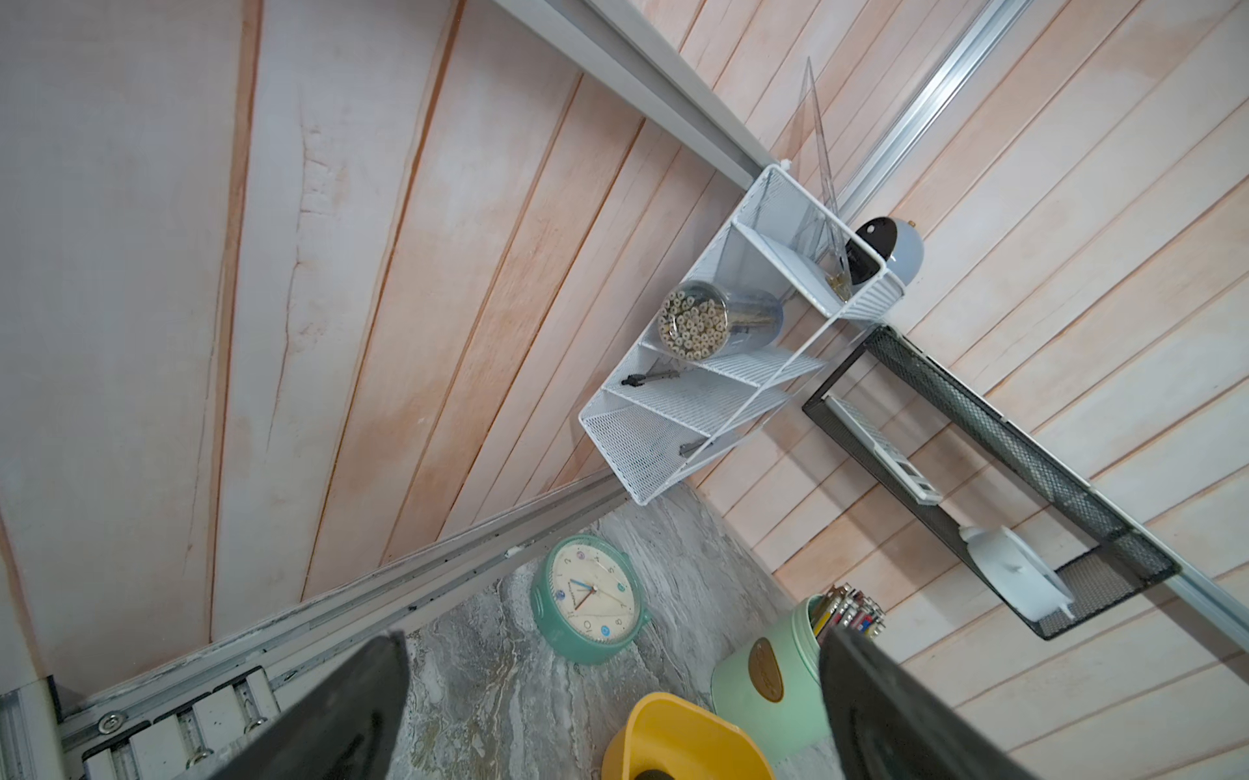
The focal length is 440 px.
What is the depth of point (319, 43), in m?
0.16
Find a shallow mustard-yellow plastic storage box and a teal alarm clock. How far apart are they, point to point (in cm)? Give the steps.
Shallow mustard-yellow plastic storage box: at (674, 738), depth ≈ 40.2 cm
Teal alarm clock: at (587, 599), depth ≈ 46.3 cm
Offset in the image plane ≈ 12.5 cm
Depth offset = 46.3 − 40.2 = 6.1 cm
Distance = √(offset in the image plane² + depth offset²) = √(12.5² + 6.1²) = 13.9 cm
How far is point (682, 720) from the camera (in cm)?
39.1
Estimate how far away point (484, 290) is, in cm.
29.9
